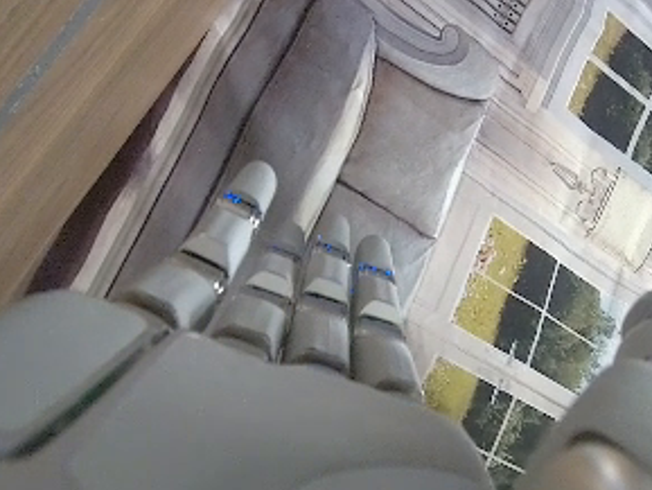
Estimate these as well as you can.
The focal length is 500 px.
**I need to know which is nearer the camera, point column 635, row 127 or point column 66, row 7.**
point column 66, row 7

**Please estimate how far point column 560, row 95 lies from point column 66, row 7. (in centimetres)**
62.6

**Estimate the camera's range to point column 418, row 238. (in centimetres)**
63.9

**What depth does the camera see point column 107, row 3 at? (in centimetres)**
36.1

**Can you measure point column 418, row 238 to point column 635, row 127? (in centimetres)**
40.8

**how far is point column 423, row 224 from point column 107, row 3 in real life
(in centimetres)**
40.8

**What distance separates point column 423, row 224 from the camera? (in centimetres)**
64.2

